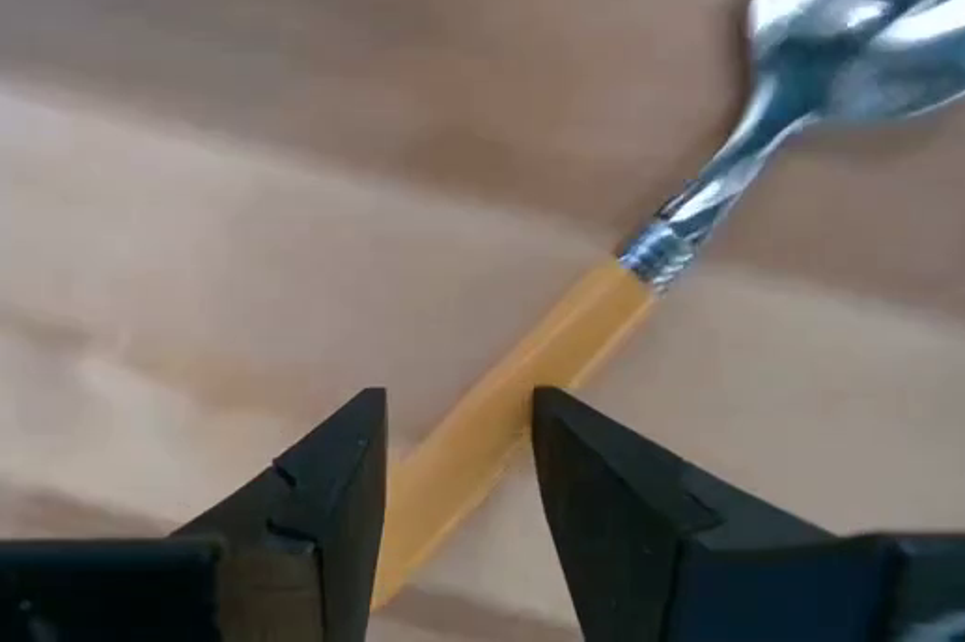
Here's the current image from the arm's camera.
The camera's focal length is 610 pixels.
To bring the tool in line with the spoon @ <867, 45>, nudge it right.
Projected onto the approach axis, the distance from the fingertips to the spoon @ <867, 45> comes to 0.3 inches.
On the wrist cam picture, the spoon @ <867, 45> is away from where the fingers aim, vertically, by 2.4 inches up.
